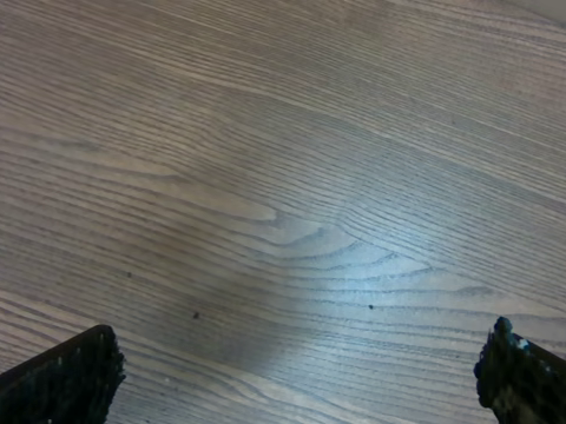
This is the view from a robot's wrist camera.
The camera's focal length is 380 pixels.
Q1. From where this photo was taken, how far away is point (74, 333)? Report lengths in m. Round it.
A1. 0.29 metres

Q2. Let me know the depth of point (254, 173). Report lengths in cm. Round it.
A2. 31 centimetres

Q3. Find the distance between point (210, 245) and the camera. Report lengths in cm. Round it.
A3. 30 centimetres

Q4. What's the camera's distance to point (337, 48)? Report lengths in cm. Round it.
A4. 33 centimetres

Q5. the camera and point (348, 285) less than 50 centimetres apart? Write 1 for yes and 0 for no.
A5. 1

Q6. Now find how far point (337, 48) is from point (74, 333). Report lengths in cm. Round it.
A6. 31 centimetres

